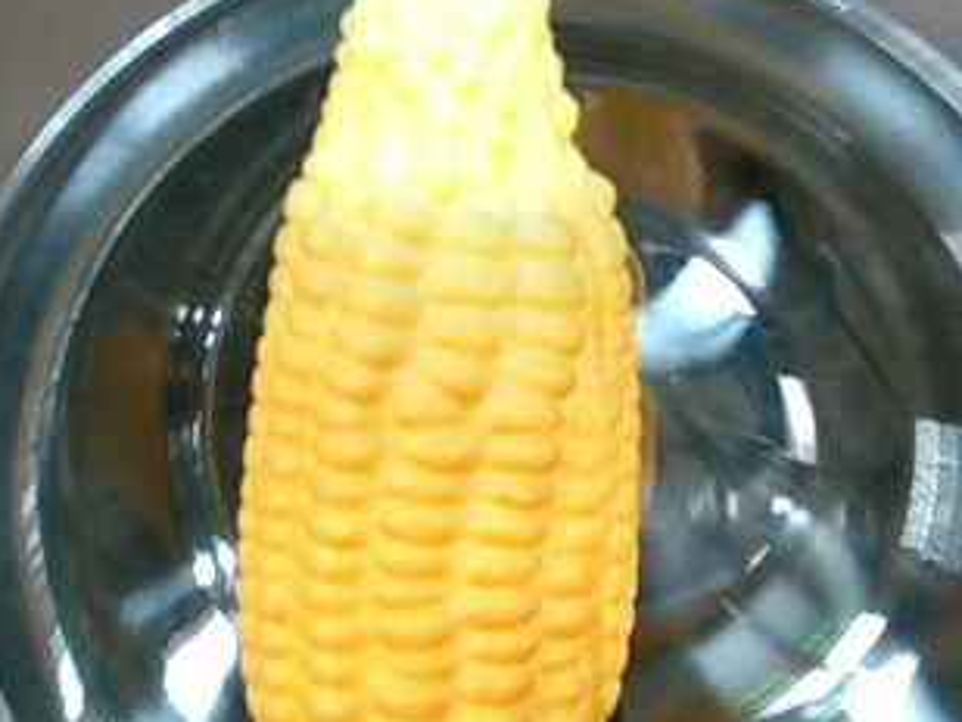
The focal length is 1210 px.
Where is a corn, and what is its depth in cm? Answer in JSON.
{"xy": [446, 443], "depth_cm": 11.9}
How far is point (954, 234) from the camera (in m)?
0.216
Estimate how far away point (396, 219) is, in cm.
11.9
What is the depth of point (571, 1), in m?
0.225
